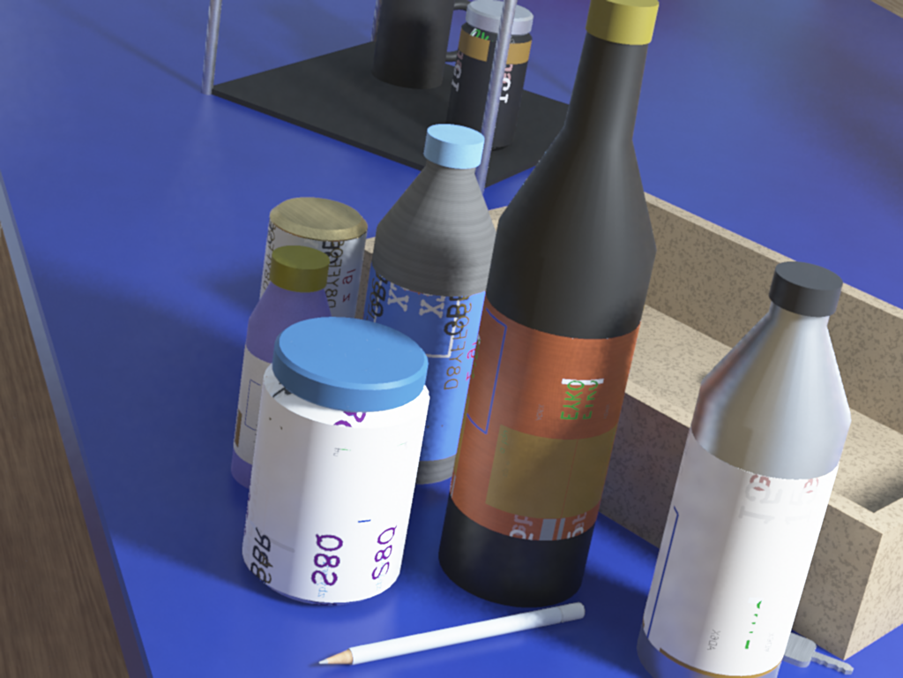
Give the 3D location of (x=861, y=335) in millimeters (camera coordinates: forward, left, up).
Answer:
(1106, -262, 2)

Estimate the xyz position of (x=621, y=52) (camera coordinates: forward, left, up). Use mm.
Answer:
(764, -75, 126)

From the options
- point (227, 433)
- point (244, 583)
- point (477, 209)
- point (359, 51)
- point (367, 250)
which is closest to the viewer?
point (244, 583)

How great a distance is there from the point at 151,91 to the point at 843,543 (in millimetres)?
834

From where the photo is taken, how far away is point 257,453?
827mm

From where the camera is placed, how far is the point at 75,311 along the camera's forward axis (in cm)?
108.1

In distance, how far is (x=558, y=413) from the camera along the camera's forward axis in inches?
32.09

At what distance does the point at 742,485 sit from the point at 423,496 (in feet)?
0.752

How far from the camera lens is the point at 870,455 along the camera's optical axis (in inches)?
41.99

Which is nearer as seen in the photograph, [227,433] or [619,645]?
[619,645]

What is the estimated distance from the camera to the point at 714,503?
2.551ft

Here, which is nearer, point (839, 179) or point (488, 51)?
point (488, 51)

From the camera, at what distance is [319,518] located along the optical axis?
81.0 centimetres

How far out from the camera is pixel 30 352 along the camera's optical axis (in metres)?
2.379

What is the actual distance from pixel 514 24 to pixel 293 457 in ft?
2.285

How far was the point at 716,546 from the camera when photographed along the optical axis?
0.783 meters

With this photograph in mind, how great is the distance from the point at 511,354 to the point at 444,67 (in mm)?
893
